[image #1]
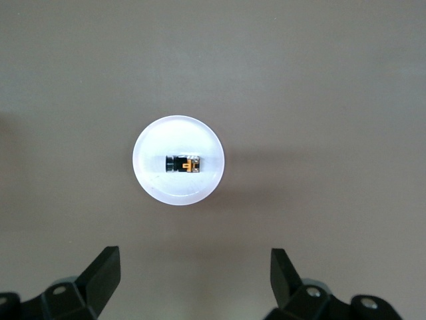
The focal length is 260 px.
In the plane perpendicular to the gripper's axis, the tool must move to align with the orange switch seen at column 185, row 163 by 4.4 centimeters to the left and 1.5 centimeters up.
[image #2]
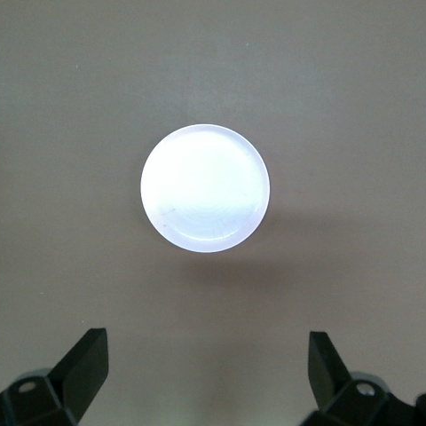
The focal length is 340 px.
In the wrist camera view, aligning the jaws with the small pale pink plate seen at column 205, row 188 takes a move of 2.8 centimeters to the left and 5.8 centimeters up.
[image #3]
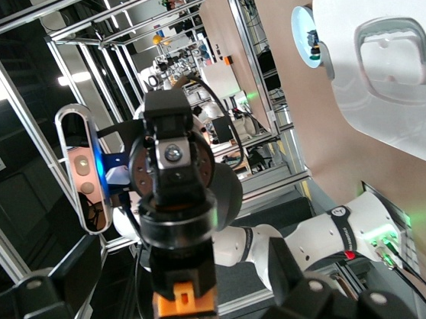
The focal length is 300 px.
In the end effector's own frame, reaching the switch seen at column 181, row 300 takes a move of 0.4 centimeters to the left, 3.7 centimeters down and 0.5 centimeters forward.
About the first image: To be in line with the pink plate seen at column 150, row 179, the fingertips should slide 12.1 centimeters to the left.
